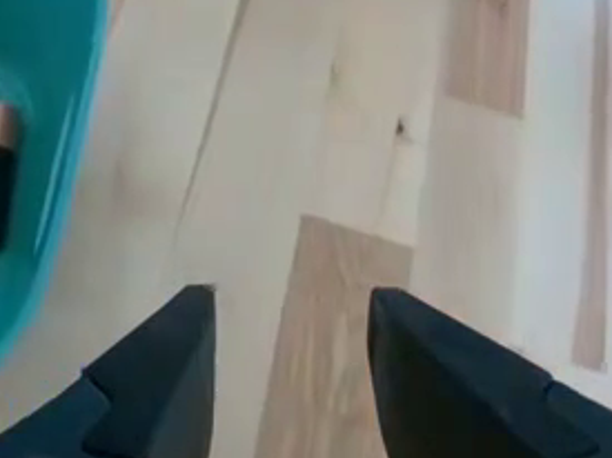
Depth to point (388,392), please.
Approx. 97 mm.

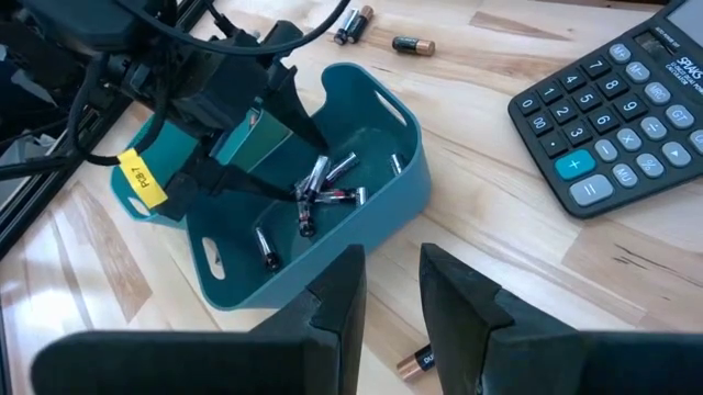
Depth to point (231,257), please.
Approx. 327 mm.

